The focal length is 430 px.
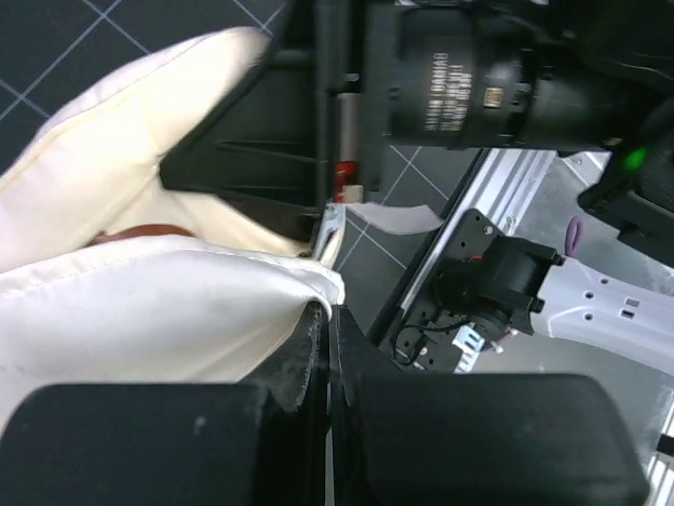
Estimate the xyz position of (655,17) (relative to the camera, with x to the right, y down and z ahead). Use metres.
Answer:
(0.094, -0.069, 0.124)

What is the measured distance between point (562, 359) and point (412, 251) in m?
0.286

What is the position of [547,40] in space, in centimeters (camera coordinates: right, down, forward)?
(7.5, -7.6, 15.0)

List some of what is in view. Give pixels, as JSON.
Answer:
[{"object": "hem", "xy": [263, 276]}]

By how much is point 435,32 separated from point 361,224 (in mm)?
332

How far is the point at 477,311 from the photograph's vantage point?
409 millimetres

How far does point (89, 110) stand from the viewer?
16.3 centimetres

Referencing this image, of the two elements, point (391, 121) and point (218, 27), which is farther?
point (218, 27)

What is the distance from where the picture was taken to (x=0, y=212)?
161 millimetres

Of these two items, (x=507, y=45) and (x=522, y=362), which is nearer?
(x=507, y=45)

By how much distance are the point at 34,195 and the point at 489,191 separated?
498 mm

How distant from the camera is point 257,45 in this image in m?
0.171

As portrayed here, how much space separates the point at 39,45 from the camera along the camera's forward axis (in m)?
0.364

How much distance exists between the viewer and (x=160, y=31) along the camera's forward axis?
40.0 cm

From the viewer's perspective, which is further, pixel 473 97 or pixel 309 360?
pixel 473 97

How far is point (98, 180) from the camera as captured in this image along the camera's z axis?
0.567 feet

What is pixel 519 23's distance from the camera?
0.494 ft

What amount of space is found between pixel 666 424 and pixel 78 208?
0.863 m
